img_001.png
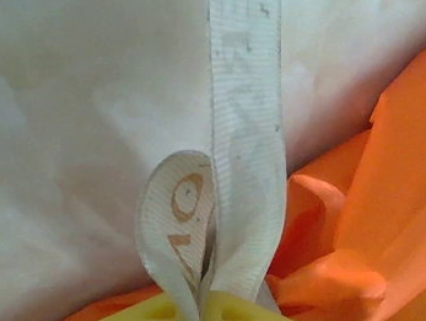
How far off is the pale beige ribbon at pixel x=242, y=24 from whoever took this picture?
97 mm.
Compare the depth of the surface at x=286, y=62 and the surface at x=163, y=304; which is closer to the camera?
The surface at x=163, y=304.
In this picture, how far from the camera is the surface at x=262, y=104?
105 mm.
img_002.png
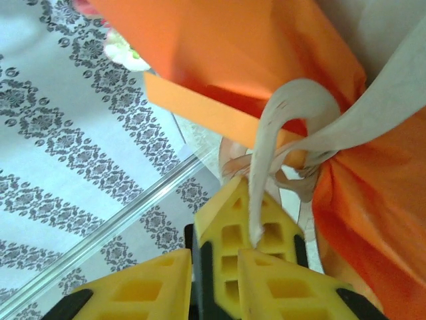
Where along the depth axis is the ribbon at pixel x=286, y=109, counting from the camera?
89 mm.
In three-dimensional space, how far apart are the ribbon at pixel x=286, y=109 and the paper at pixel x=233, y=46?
33 mm.
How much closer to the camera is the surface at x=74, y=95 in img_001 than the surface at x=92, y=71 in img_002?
313 mm.
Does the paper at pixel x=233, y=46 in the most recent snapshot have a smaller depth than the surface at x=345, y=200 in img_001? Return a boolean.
True
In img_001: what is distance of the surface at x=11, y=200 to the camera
107 mm.
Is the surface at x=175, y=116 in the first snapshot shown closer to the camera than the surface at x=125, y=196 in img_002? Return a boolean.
True
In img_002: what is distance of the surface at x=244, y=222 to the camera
120 mm.
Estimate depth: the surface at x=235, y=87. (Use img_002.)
106 mm.
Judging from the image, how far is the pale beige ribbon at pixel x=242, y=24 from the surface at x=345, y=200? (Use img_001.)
67 mm.
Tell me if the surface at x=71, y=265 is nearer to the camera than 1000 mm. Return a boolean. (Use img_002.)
True
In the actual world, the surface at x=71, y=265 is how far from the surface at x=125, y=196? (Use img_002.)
236 mm.
